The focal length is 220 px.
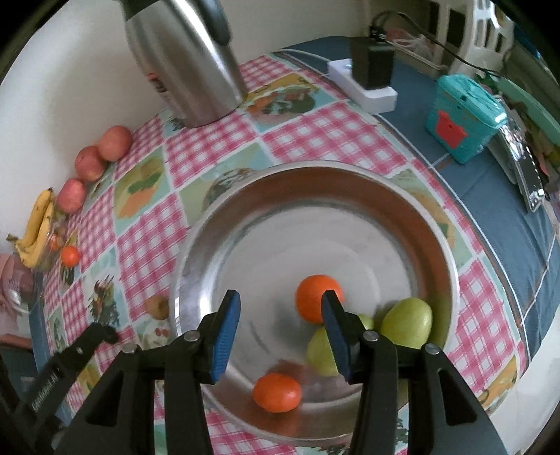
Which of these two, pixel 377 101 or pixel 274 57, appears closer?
pixel 377 101

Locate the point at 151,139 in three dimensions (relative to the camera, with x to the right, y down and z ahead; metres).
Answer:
(-0.228, -0.180, 0.302)

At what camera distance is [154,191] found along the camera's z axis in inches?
9.93

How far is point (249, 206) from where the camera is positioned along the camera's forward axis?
193 millimetres

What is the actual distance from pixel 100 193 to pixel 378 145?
461 millimetres

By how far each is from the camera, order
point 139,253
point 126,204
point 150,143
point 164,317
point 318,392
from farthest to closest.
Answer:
point 150,143 → point 126,204 → point 139,253 → point 164,317 → point 318,392

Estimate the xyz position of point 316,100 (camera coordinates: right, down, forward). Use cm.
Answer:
(5.1, -19.0, 24.3)

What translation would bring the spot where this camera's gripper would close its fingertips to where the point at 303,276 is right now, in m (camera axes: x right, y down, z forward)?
(0.020, -0.006, 0.052)

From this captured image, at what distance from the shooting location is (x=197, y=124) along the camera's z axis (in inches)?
10.76

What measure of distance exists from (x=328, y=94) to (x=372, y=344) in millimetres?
301

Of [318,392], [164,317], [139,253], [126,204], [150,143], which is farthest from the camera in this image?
[150,143]

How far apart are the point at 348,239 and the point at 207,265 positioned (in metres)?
0.128

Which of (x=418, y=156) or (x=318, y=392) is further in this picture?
(x=418, y=156)

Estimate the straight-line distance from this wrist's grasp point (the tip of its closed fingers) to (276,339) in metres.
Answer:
0.062

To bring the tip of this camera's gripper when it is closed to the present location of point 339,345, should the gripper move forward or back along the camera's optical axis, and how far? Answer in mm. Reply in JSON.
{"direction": "back", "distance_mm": 52}

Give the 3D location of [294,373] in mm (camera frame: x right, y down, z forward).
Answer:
(13, 112, 156)

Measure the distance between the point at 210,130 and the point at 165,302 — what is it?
234 mm

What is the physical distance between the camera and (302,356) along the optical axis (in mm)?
160

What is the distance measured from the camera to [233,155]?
239 millimetres

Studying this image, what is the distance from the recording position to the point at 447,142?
0.177m

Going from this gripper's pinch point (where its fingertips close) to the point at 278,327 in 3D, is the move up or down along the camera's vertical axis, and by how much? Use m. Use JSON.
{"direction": "down", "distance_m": 0.037}

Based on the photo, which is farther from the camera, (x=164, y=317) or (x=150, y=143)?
(x=150, y=143)

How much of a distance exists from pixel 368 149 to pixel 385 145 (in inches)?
0.93

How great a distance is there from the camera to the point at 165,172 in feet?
0.848

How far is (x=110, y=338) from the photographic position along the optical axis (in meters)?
0.186

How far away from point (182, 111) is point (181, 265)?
23.0cm

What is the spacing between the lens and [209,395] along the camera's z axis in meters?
0.134
